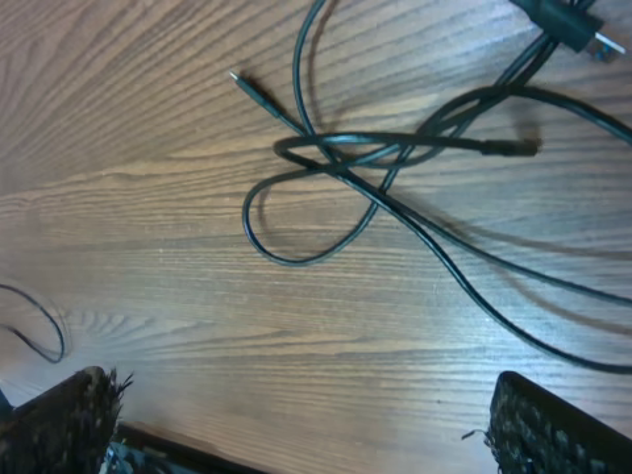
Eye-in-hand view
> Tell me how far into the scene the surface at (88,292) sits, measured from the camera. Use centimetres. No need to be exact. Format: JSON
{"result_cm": 51}
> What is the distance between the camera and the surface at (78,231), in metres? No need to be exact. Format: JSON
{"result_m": 0.46}
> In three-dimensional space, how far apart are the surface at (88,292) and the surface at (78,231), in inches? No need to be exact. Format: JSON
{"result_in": 4}
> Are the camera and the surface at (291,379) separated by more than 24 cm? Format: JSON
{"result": true}
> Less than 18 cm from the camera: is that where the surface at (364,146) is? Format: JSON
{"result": false}
